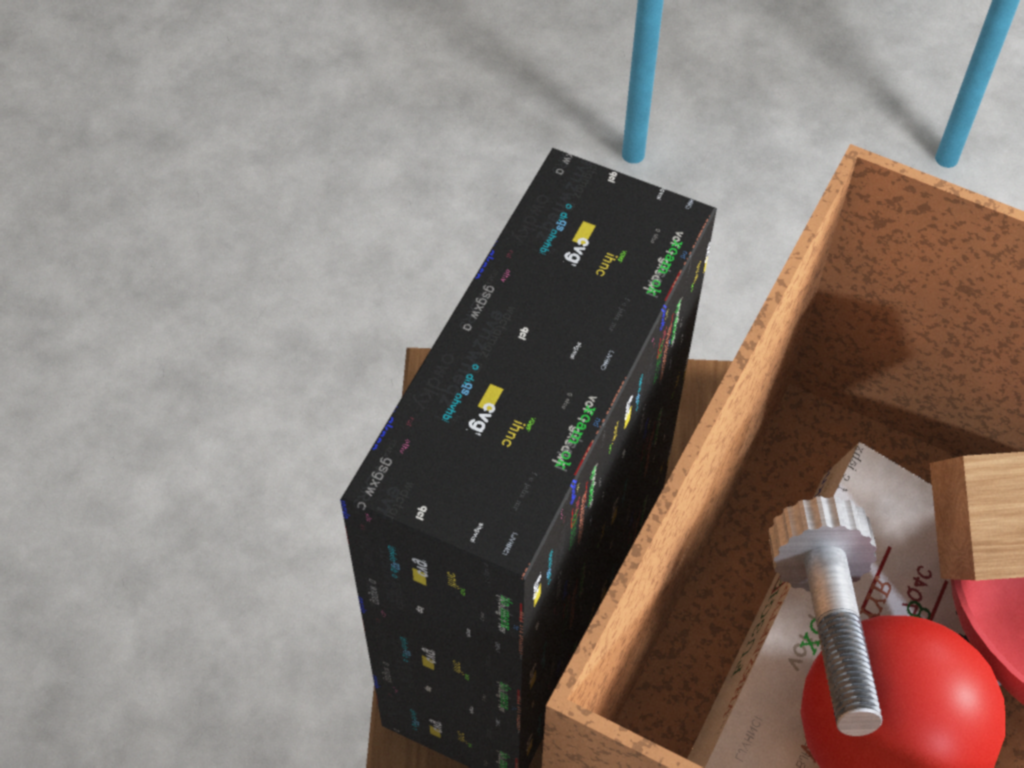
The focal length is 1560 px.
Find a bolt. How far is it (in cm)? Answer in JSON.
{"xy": [827, 569], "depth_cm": 57.0}
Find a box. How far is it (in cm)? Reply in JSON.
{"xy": [525, 459], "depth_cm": 49.4}
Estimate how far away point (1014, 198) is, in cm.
186.4
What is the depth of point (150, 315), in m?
1.766
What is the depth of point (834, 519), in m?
0.574
